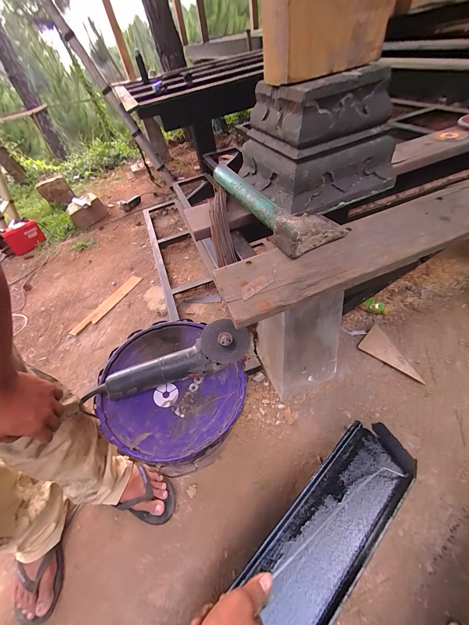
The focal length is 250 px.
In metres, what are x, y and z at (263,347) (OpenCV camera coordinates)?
(0.099, 0.121, 0.868)

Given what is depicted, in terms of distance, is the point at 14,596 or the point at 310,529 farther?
the point at 14,596

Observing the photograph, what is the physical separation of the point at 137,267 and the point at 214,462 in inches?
47.37

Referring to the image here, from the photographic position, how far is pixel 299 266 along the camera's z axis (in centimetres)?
33.8

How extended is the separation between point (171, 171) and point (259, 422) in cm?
255.6

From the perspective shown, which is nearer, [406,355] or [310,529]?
[310,529]

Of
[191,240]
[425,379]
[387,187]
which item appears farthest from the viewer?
[191,240]

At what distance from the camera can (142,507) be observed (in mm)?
660

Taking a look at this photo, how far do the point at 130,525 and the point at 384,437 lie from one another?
2.292ft

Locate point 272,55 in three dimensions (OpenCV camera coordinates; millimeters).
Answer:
(50, -336, 332)

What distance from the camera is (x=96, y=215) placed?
203.9 cm

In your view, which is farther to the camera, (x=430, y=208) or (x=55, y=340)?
(x=55, y=340)

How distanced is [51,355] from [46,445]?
804 millimetres

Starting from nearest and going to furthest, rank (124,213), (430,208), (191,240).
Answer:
(430,208) < (191,240) < (124,213)

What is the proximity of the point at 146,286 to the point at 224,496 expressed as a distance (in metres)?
1.080

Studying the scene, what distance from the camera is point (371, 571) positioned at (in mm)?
577

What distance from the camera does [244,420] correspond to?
828 millimetres

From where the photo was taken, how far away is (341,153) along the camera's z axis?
37.0 centimetres

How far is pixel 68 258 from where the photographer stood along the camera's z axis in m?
1.714

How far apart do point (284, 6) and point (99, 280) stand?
4.911ft

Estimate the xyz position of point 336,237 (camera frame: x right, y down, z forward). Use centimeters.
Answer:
(14.2, -10.4, 35.0)

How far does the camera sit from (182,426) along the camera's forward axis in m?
0.486

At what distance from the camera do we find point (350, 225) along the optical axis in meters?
0.371
